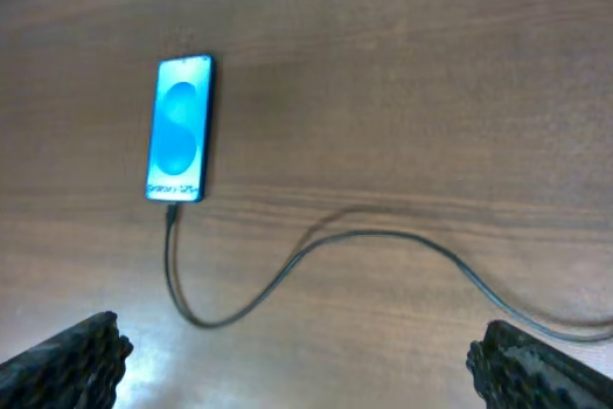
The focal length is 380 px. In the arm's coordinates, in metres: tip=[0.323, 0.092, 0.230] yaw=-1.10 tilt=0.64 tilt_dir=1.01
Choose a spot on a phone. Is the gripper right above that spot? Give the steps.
Phone: at (175, 174)
Going straight down, the gripper lands at: (406, 270)
Error right in the picture: about -0.237 m
Error up in the picture: about 0.092 m
Picture right, in the arm's axes = (cos(yaw), sin(yaw)) = (cos(-1.10), sin(-1.10)) = (0.454, -0.891)
Picture up, in the arm's axes = (-sin(yaw), cos(yaw)) = (0.891, 0.454)
Move = error right * picture right + error up * picture up = -0.237 * (0.454, -0.891) + 0.092 * (0.891, 0.454) = (-0.026, 0.253) m
New position = tip + move = (0.323, 0.092) + (-0.026, 0.253) = (0.297, 0.345) m
Length of the move = sqrt((-0.026)^2 + 0.253^2) = 0.254 m
Lined up (within 0.02 m)? 0.254 >= 0.02, so no
